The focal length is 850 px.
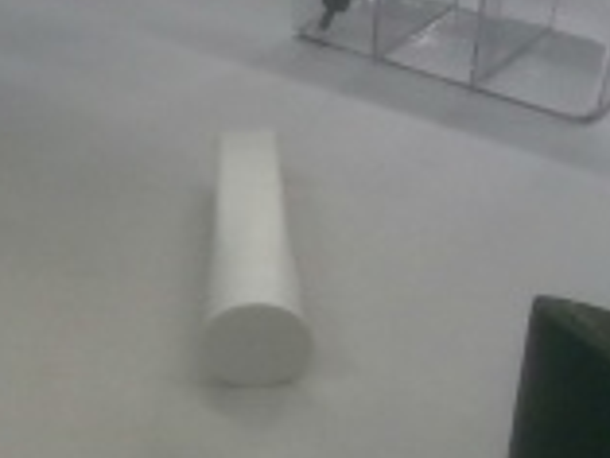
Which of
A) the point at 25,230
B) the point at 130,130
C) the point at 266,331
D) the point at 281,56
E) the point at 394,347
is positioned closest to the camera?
the point at 266,331

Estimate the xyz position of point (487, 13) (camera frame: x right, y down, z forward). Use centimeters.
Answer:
(5.9, -7.2, 30.4)

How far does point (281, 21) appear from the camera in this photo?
37.8 cm

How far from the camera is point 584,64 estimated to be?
29.4 centimetres

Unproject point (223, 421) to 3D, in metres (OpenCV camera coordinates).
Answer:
(-0.020, 0.046, 0.200)

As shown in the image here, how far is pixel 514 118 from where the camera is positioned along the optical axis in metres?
0.309

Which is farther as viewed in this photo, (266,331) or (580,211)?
(580,211)

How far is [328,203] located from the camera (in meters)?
0.271

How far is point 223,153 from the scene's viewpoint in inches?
10.20

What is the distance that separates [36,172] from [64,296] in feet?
0.226

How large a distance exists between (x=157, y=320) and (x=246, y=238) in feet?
0.113

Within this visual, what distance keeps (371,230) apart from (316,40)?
12.6 centimetres

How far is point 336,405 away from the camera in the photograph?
0.205 metres

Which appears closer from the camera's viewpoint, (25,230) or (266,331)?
(266,331)

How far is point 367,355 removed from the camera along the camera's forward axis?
21.8 cm

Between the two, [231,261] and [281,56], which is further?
[281,56]

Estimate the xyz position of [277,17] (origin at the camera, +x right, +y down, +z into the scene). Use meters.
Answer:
(-0.013, -0.092, 0.380)

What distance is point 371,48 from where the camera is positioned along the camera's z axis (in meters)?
0.342

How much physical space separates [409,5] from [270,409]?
175 millimetres

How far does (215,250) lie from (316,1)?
15.9cm

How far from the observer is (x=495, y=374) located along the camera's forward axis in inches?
8.44

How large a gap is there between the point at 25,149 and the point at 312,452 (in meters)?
0.167

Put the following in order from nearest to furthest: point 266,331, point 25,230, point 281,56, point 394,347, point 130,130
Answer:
point 266,331
point 394,347
point 25,230
point 130,130
point 281,56
